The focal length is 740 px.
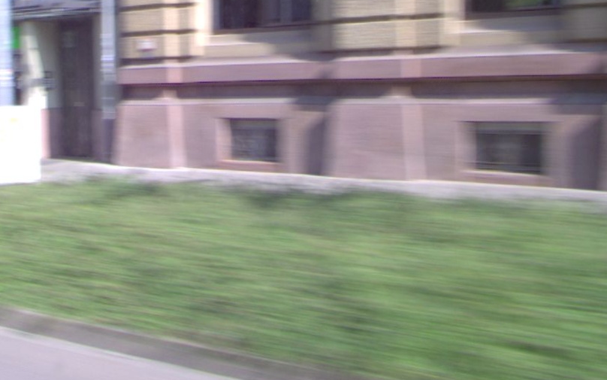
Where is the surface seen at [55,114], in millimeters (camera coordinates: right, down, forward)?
(-4720, -1340, 13553)

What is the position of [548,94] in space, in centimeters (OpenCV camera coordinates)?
(298, -116, 978)

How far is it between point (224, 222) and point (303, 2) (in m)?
13.7

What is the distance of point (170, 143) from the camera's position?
11.7 metres

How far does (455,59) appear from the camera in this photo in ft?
32.9

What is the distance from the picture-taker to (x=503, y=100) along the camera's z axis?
9.96 meters

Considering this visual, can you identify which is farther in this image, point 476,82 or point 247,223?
point 476,82

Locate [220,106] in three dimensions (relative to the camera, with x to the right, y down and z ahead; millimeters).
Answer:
(-1282, -1229, 11378)

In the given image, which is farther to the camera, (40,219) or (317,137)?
(317,137)

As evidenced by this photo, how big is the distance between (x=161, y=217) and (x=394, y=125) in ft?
16.4

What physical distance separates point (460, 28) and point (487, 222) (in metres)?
5.41

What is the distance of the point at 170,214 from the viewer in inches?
242

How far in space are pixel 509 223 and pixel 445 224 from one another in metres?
0.43

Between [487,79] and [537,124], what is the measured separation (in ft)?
2.60

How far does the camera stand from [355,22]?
10425 mm

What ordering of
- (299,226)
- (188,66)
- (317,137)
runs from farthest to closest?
1. (188,66)
2. (317,137)
3. (299,226)

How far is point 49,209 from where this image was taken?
613 centimetres

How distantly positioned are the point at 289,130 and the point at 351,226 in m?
5.47

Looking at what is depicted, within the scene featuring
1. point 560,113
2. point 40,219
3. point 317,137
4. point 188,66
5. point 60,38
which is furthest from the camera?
point 60,38

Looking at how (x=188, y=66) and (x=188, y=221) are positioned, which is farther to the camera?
(x=188, y=66)

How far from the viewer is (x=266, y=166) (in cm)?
1120

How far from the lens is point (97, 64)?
13.2 m

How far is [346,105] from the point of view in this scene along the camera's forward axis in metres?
10.5
